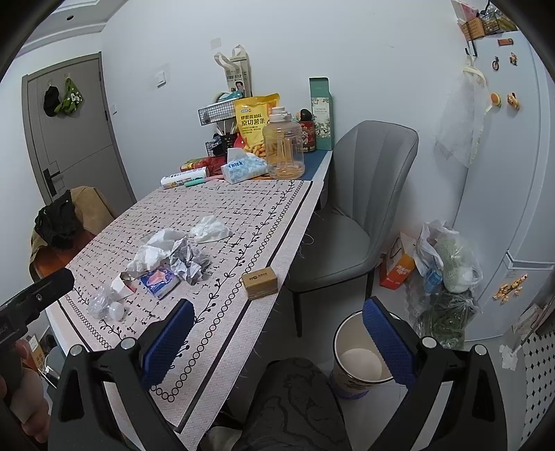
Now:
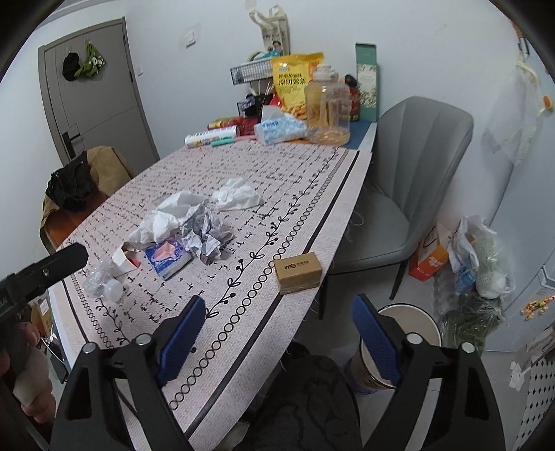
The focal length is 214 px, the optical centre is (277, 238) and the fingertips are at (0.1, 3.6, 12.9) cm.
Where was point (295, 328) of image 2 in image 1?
[262, 323]
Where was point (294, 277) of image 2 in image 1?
[257, 285]
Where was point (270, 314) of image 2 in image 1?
[242, 315]
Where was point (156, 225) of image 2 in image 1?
[148, 257]
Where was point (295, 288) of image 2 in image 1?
[258, 294]
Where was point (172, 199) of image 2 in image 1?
[158, 235]
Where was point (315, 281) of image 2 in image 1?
[274, 288]
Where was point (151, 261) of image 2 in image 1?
[147, 285]
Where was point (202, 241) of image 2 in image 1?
[187, 267]
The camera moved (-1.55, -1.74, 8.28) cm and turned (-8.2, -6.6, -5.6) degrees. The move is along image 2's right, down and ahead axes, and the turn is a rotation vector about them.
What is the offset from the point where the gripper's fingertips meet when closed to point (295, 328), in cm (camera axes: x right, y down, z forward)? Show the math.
Same point in image 1: (262, 323)
Lens distortion: small
With the camera's turn undone = (262, 323) rotated by (8.2, 6.6, 5.6) degrees = (280, 288)
Disparity in y = 288 - 328 = -40 px
Pixels from centre = 288 - 238 = 50 px
Depth = (focal length * move down - pixels from centre * move ahead) / disparity = (214 * (-1.74) - 50 * 8.28) / (-40) = (-372.36 - 414) / (-40) = -786.36 / (-40) = 19.7 cm
Right of the camera: about 1.7 cm
Down from the camera: about 8.9 cm
From the fingertips = (right, down, depth) - fingertips = (1.7, 8.9, 19.7) - (0.1, 3.6, 12.9) = (1.6, 5.3, 6.8) cm
Is that point where the fingertips would close? no
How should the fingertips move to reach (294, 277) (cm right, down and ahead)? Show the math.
Same point in image 1: (257, 285)
Lens distortion: small
With the camera's turn undone = (257, 285) rotated by (8.2, 6.6, 5.6) degrees = (279, 253)
Disparity in y = 253 - 277 = -24 px
Pixels from centre = 253 - 238 = 15 px
Depth = (focal length * move down - pixels from centre * move ahead) / disparity = (214 * (-1.74) - 15 * 8.28) / (-24) = (-372.36 - 124.2) / (-24) = -496.56 / (-24) = 20.7 cm
Right of the camera = (x - centre x) * depth / focal length = (294 - 277) * 20.7 / 214 = 1.6 cm
Down from the camera = (y - centre y) * depth / focal length = (277 - 238) * 20.7 / 214 = 3.8 cm
From the fingertips = (right, down, depth) - fingertips = (1.6, 3.8, 20.7) - (0.1, 3.6, 12.9) = (1.5, 0.2, 7.8) cm
Is that point where the fingertips would close? no
